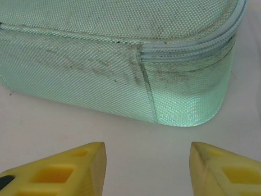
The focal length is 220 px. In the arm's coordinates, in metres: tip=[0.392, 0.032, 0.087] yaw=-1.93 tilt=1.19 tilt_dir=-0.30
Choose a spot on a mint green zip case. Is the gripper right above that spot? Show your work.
Mint green zip case: pixel (118, 7)
Spot straight below the gripper: (162, 195)
Gap right in the picture ≈ -0.017 m
Gap up in the picture ≈ 0.091 m
Picture right, in the arm's axes = (cos(yaw), sin(yaw)) = (cos(-1.93), sin(-1.93)) = (-0.352, -0.936)
Picture up, in the arm's axes = (-sin(yaw), cos(yaw)) = (0.936, -0.352)
Move = gap right · picture right + gap up · picture up = -0.017 · (-0.352, -0.936) + 0.091 · (0.936, -0.352) = (0.091, -0.016) m
New position = tip + move = (0.392, 0.032) + (0.091, -0.016) = (0.483, 0.016) m
Length of the move = √(0.091² + (-0.016)²) = 0.092 m
Lined up (within 0.02 m)? 0.092 ≥ 0.02, so no
